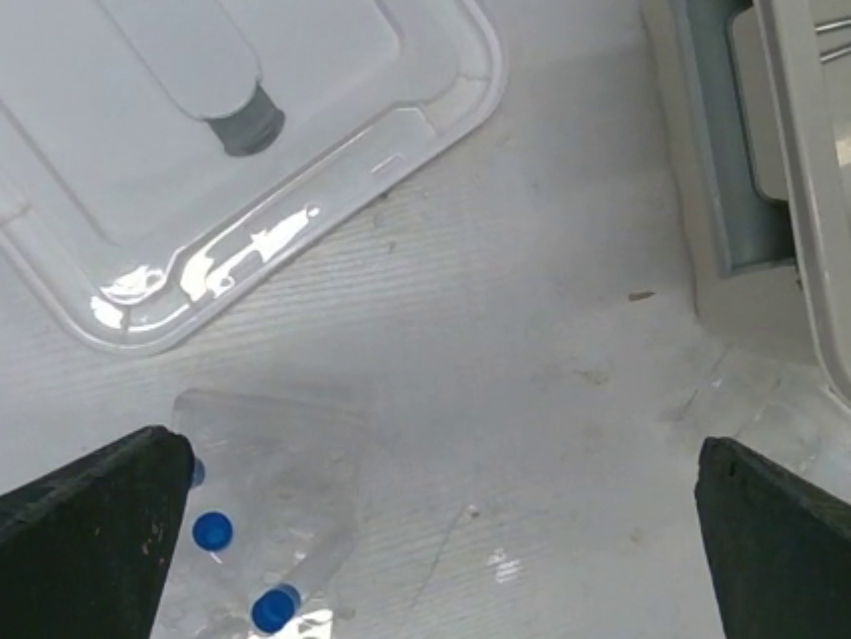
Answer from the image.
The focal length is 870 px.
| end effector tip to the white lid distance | 293 mm |
